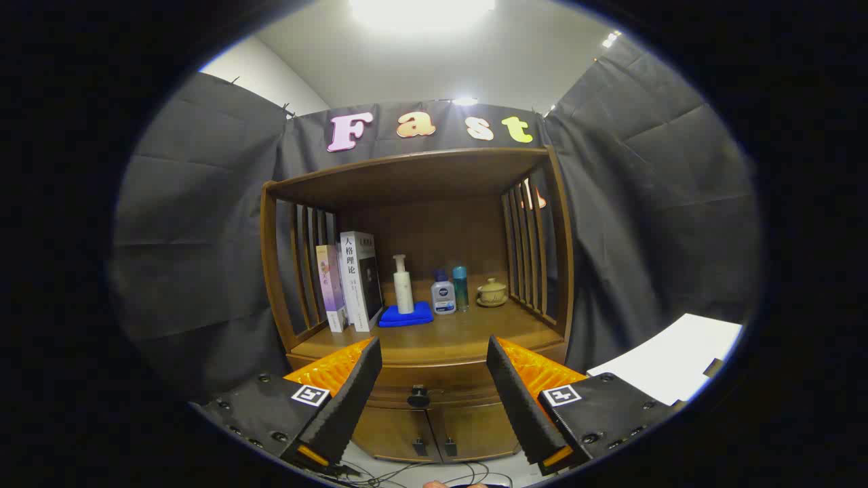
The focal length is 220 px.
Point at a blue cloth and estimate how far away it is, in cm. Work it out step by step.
Location: (393, 319)
Opposite edges: (380, 317), (431, 311)
Span in the image = sqrt((431 - 380)^2 + (317 - 311)^2) = 51 px
True span ≈ 12.7 cm
Distance from the camera = focal length * true span / span in the image = 220 * 12.7 / 51 = 54.8 cm
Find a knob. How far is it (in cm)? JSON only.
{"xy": [417, 400], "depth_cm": 29.5}
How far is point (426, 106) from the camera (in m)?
1.412
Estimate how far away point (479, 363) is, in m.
0.317
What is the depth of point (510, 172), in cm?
44.5
